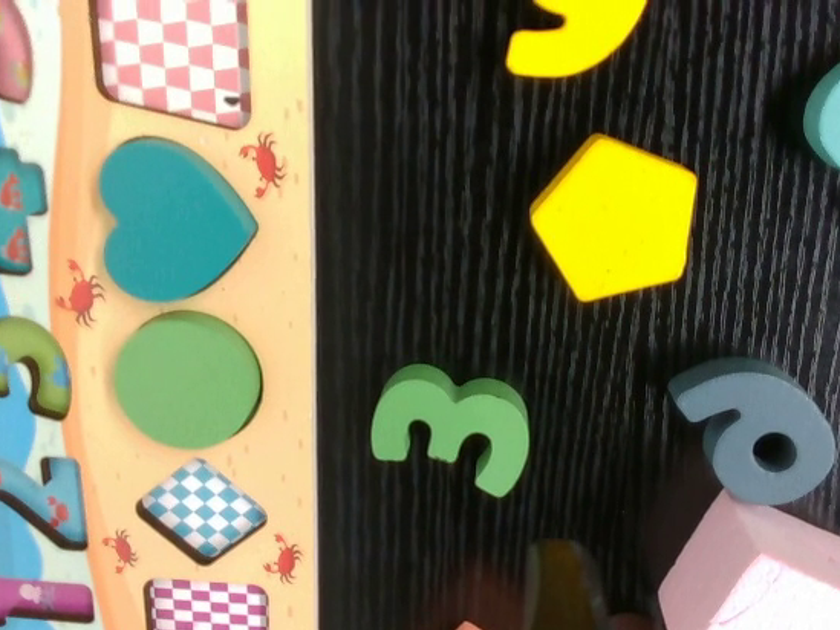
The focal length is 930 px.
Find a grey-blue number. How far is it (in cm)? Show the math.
Location: (758, 436)
Edges: (720, 359), (800, 497)
Span in pixels = √((800 - 720)² + (497 - 359)²) = 160 px
Real span ≈ 3.6 cm
Distance = focal length × real span / span in pixels = 930 × 3.6 / 160 = 20.9 cm
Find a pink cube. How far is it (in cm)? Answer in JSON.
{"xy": [773, 604], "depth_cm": 20.1}
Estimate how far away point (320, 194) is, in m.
0.211
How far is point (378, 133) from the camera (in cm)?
20.7
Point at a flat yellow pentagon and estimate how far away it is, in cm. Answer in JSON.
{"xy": [615, 214], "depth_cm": 19.8}
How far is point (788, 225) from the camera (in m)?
0.205
